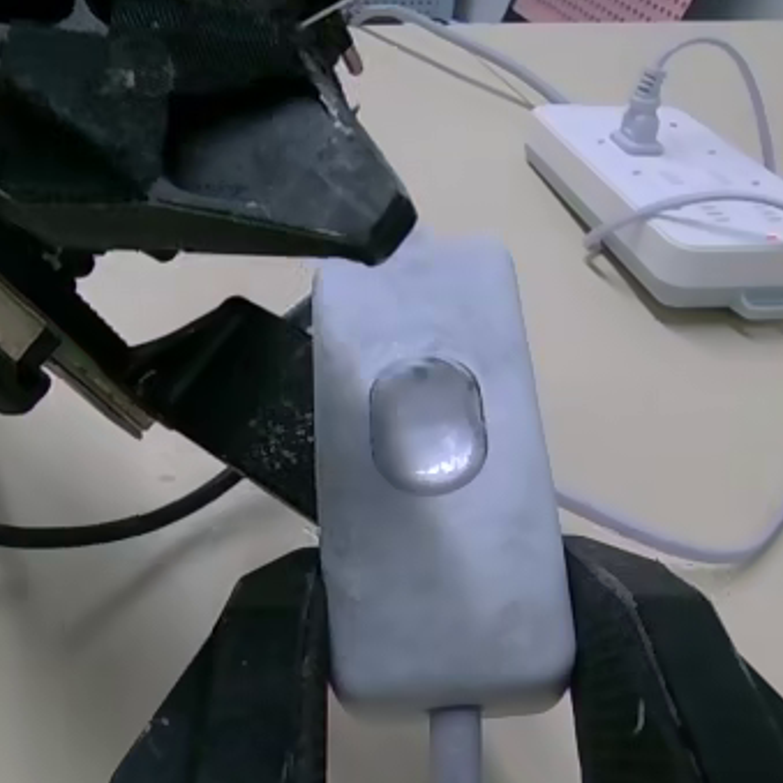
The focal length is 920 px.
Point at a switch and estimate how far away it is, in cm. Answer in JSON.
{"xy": [430, 479], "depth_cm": 9.4}
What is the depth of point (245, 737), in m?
0.068
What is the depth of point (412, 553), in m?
0.091
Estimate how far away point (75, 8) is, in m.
0.077
